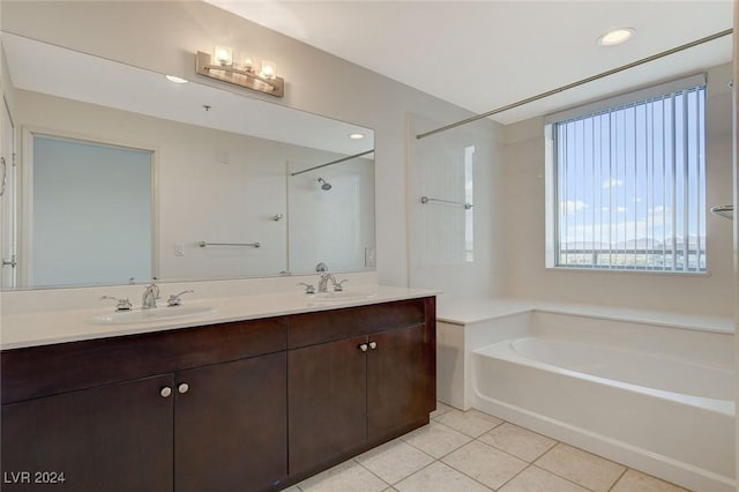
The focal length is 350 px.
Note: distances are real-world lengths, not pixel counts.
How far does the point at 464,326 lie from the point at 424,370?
498 mm

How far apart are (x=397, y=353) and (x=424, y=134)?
175 centimetres

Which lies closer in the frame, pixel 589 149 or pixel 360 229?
pixel 360 229

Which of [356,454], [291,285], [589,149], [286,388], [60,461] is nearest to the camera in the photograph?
[60,461]

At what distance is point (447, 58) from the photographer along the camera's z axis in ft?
7.92

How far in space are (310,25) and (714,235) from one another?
3101 mm

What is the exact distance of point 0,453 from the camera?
100cm

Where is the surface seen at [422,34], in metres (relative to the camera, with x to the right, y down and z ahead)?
(0.32, -1.28, 2.13)

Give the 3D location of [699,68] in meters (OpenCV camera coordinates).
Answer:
(2.39, -1.29, 2.55)

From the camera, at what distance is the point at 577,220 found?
329cm

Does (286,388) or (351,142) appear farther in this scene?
(351,142)

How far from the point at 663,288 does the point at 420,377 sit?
2158mm

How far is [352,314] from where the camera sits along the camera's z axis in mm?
1805

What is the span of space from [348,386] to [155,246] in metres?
1.17

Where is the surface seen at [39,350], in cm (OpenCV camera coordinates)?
(-98, 31, 105)

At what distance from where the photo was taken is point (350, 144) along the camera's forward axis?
8.11ft

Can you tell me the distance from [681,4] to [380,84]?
5.77 ft

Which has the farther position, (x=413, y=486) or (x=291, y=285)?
(x=291, y=285)

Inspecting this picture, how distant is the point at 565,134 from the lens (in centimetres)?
338

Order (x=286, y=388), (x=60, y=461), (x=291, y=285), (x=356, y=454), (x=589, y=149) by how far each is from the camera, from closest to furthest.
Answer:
(x=60, y=461) → (x=286, y=388) → (x=356, y=454) → (x=291, y=285) → (x=589, y=149)

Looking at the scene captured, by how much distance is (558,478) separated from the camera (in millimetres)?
1707

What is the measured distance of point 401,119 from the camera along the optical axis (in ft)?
9.12

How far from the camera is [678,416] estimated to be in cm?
167
